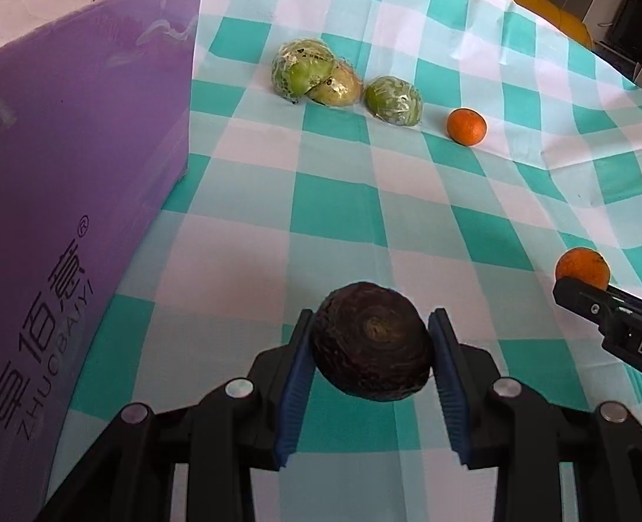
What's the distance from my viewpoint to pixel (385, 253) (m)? Around 0.204 m
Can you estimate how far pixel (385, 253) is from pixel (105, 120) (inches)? Around 6.2 in
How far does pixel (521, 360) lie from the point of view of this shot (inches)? Around 6.7 in
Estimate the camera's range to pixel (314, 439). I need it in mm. Around 127 mm
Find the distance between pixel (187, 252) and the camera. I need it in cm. Around 17.2 cm
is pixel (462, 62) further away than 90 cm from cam No
